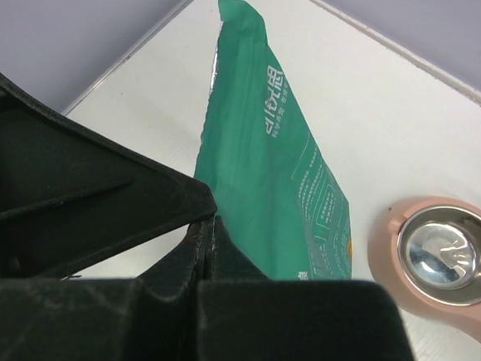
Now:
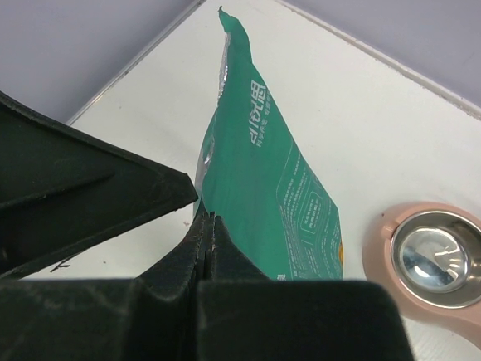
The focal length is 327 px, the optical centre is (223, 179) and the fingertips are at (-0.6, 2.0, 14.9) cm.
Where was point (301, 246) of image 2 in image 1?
[314, 242]
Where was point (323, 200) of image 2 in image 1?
[337, 193]
